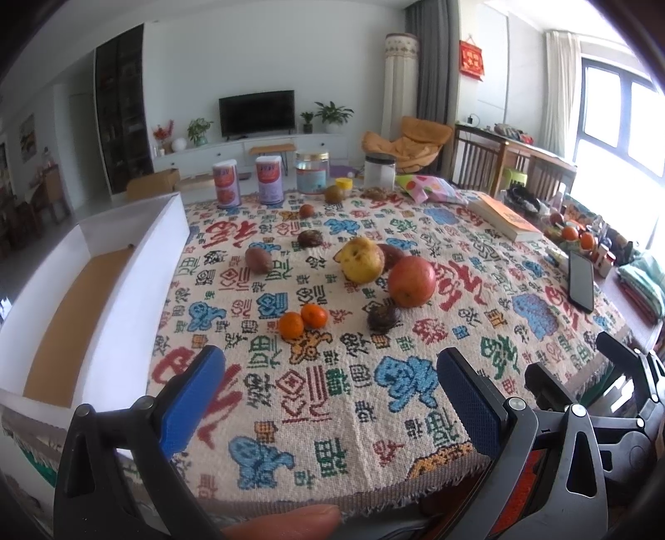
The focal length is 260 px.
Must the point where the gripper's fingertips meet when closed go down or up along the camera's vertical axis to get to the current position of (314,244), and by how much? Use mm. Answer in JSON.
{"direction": "up", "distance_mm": 90}

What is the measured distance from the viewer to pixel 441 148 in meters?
2.247

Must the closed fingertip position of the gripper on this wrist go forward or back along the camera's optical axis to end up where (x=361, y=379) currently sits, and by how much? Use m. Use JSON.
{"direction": "forward", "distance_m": 0.127}

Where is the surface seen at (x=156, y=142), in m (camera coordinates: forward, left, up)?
(2.250, 2.073, 1.593)

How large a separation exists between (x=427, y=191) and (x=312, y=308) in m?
0.504

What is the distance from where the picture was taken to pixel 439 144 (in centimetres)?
202.8

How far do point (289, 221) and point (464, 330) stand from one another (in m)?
0.410

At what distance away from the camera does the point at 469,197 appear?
0.732 meters

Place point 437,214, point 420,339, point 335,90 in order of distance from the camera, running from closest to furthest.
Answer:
point 420,339 → point 437,214 → point 335,90

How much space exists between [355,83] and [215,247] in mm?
2928

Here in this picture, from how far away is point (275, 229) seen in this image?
1.711 ft

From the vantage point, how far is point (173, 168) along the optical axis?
2382 millimetres

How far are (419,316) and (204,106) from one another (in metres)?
3.152

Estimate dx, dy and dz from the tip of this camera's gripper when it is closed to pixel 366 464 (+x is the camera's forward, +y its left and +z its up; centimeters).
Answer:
(5.1, -3.3, -13.4)

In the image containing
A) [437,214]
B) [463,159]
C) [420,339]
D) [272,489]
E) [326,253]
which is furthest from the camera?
[463,159]

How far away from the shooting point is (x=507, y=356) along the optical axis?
0.263 meters

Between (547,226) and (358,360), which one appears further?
(547,226)

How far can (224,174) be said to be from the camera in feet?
1.832

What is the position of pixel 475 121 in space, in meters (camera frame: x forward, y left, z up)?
(1.893, -1.439, 1.521)

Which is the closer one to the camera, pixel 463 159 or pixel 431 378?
pixel 431 378

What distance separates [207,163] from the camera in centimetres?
248.9

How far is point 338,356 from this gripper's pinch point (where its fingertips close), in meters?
0.161

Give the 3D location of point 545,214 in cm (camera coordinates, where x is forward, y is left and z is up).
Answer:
(75.8, -89.3, 25.3)

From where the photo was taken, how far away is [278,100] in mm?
2354

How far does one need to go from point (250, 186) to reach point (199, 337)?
2293 millimetres

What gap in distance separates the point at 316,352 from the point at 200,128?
9.995 feet
